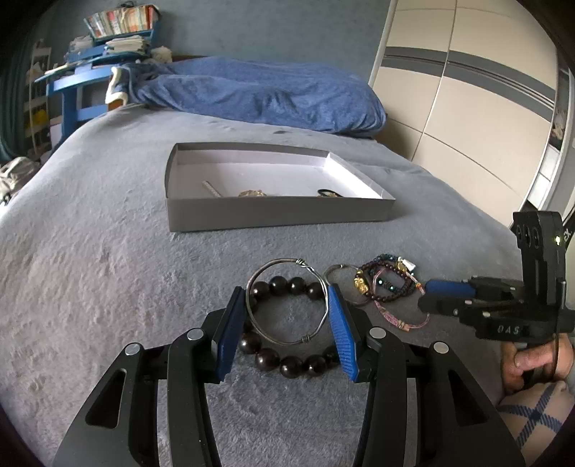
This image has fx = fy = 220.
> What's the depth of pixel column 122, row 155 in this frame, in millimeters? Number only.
310
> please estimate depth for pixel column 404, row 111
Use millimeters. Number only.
1391
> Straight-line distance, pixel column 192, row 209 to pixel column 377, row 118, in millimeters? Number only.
1105
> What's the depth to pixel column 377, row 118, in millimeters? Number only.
946
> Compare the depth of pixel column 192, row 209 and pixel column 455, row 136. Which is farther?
pixel column 455, row 136
